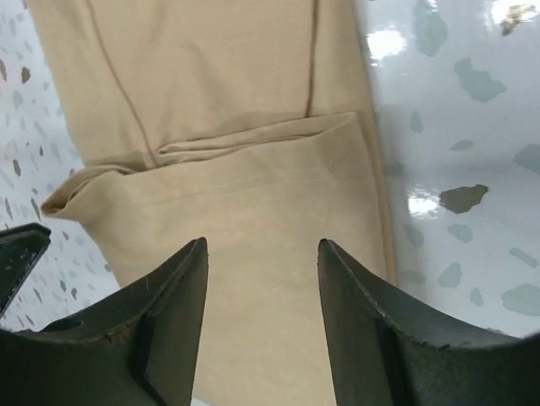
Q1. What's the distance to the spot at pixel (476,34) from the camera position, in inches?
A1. I'd say 5.7 in.

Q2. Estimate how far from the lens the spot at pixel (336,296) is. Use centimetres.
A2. Estimated at 11.4 cm.

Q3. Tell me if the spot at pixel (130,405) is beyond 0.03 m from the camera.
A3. Yes

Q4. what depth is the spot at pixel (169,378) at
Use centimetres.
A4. 9.4 cm from the camera.

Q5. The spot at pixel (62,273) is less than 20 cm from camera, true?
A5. No

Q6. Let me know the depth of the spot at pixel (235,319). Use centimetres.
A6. 26.3 cm from the camera.

